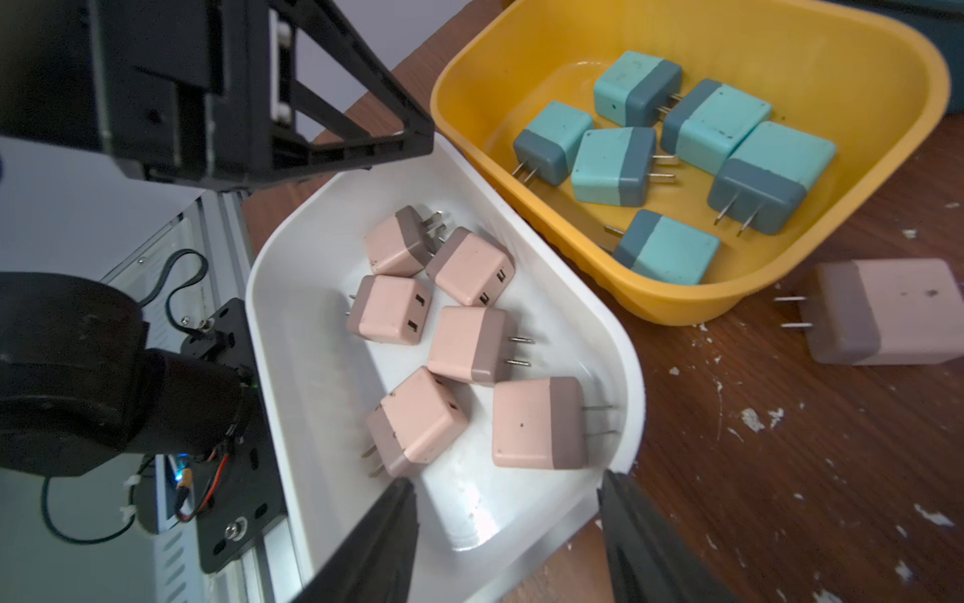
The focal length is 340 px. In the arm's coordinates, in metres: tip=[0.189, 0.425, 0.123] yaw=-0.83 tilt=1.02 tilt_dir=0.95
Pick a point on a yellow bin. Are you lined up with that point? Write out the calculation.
Yellow bin: at (848, 74)
Going straight down, the gripper lands at: (557, 503)
Gap right in the image ~ 0.166 m
Gap up in the image ~ 0.172 m
Image right, in the arm's axes = (cos(yaw), sin(yaw)) = (cos(-0.83), sin(-0.83)) = (0.675, -0.738)
Image up, in the arm's axes = (-sin(yaw), cos(yaw)) = (0.738, 0.675)
Move = gap right * image right + gap up * image up = 0.166 * (0.675, -0.738) + 0.172 * (0.738, 0.675) = (0.239, -0.006) m
New position = tip + move = (0.189, 0.425) + (0.239, -0.006) = (0.428, 0.419) m
Distance to move = sqrt(0.239**2 + (-0.006)**2) = 0.239 m
Lined up (within 0.02 m)? 0.239 >= 0.02, so no
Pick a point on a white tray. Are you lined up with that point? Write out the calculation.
White tray: at (497, 518)
Going straight down, the gripper lands at: (557, 503)
Gap right in the image ~ -0.035 m
Gap up in the image ~ -0.007 m
Image right, in the arm's axes = (cos(yaw), sin(yaw)) = (cos(-0.83), sin(-0.83)) = (0.675, -0.738)
Image up, in the arm's axes = (-sin(yaw), cos(yaw)) = (0.738, 0.675)
Move = gap right * image right + gap up * image up = -0.035 * (0.675, -0.738) + (-0.007) * (0.738, 0.675) = (-0.029, 0.021) m
New position = tip + move = (0.189, 0.425) + (-0.029, 0.021) = (0.160, 0.446) m
Distance to move = sqrt((-0.029)**2 + 0.021**2) = 0.036 m
Lined up (within 0.02 m)? 0.036 >= 0.02, so no
